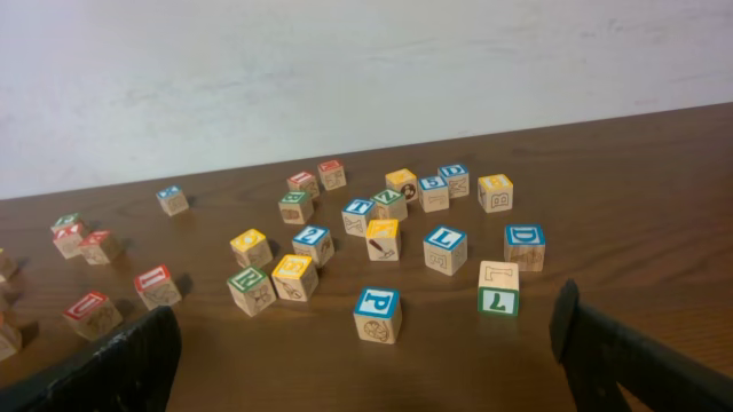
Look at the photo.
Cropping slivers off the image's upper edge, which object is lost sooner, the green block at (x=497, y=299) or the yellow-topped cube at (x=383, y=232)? The yellow-topped cube.
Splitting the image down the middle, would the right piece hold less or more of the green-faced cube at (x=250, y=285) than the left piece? Less.
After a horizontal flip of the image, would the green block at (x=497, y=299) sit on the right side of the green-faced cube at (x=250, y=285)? No.
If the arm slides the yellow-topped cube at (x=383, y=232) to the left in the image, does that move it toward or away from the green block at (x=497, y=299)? Away from.
